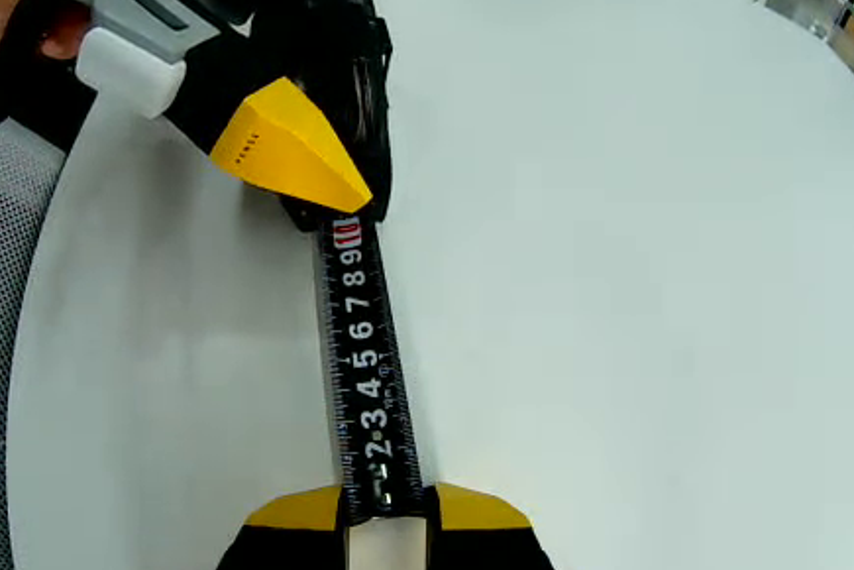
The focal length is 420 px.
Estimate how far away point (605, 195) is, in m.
0.17
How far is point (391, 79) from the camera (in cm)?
21.0
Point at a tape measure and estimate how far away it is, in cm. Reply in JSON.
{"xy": [381, 486], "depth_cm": 10.7}
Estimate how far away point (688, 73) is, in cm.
21.4
